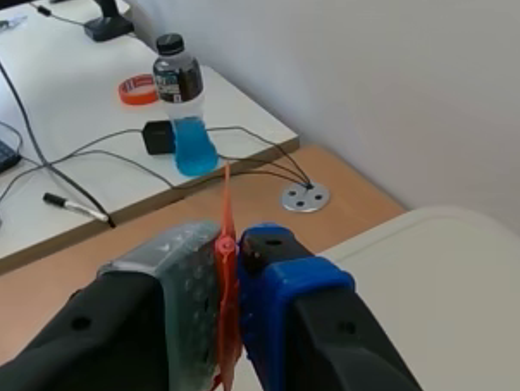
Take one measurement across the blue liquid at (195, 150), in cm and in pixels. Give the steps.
Physical size ≈ 9.6 cm
Endpoints: (194, 117), (197, 176)
Size in the image = √((197 − 194)² + (176 − 117)²) = 59 px
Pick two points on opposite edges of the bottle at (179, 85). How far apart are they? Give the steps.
Physical size ≈ 22.9 cm
Endpoints: (168, 36), (199, 175)
Size in the image = √((199 − 168)² + (175 − 36)²) = 142 px
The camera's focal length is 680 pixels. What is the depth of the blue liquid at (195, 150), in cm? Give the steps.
Depth = focal length × physical size ÷ size in the image = 680 × 9.6 ÷ 59 = 110.6 cm
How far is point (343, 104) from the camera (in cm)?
102.5
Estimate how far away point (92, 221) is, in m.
1.02
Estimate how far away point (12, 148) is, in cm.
121.1
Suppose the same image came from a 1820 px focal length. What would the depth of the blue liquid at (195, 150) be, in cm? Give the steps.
Depth = focal length × physical size ÷ size in the image = 1820 × 9.6 ÷ 59 = 296.1 cm
